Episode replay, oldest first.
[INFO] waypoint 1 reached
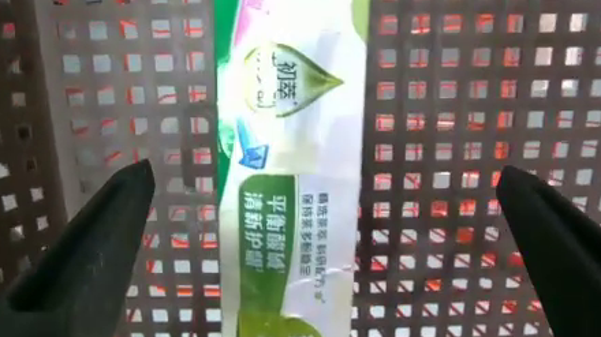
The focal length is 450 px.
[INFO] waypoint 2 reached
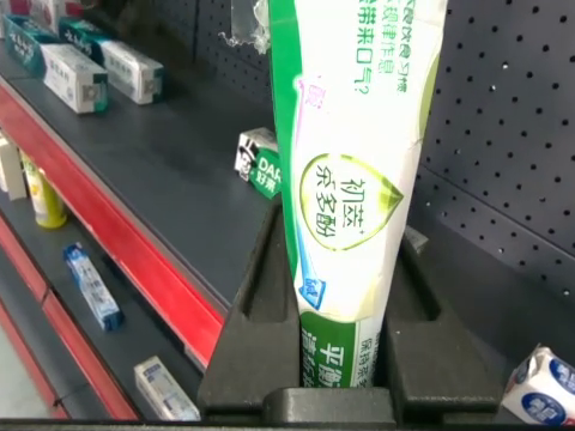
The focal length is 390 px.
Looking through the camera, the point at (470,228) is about 447 mm away.
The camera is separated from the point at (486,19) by 355 mm.
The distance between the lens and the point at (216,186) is 441 mm.
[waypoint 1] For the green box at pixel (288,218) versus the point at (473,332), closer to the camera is the green box at pixel (288,218).
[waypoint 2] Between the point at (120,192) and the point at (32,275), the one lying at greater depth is the point at (32,275).
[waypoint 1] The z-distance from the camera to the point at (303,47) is 105 mm.
